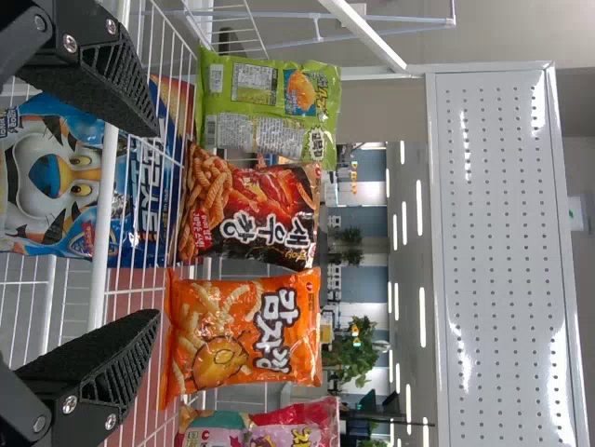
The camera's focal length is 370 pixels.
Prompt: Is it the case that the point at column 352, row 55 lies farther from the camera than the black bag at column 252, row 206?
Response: Yes.

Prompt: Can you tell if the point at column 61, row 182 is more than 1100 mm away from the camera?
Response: No.

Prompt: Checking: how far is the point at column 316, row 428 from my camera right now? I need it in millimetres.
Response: 487 mm.

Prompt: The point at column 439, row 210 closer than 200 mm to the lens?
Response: No.

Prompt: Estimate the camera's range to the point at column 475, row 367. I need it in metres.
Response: 0.503 m.

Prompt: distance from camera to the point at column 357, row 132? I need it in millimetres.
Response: 2244 mm.

